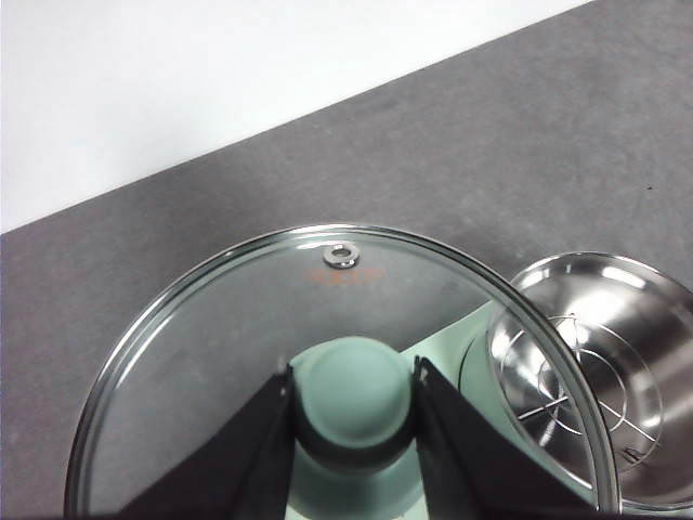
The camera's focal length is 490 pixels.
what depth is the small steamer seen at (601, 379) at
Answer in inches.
I'd say 14.4 in.
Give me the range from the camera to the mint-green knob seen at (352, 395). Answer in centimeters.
The depth is 10.7 cm.
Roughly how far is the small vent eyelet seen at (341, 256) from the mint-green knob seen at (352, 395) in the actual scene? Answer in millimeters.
Just about 84 mm.
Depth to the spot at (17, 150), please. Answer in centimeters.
42.8 cm from the camera.
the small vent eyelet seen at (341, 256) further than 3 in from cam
yep
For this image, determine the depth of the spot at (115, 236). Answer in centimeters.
48.9 cm or so.
